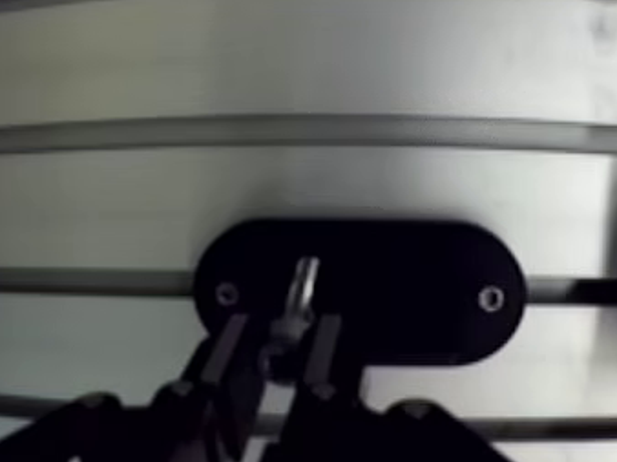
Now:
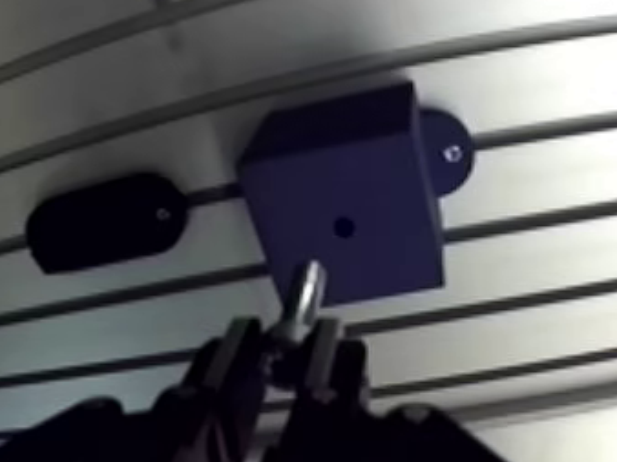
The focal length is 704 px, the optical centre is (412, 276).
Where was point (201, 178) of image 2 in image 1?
[556, 259]
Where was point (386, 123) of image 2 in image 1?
out of view
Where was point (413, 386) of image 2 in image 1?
out of view
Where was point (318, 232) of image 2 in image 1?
out of view
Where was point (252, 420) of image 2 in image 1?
on the gripper
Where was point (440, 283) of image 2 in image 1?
out of view
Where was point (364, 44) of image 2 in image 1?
out of view
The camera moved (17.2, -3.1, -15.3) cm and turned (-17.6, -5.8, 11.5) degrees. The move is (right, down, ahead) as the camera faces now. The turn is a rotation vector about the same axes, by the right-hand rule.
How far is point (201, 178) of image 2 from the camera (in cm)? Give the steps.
Same point in image 1: (556, 259)
Lens distortion: too large to triangulate
Depth by eye ≈ 35.7 cm
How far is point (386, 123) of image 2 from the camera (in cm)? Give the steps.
Same point in image 1: out of view, so can't triangulate
Depth by eye ≈ 28.7 cm
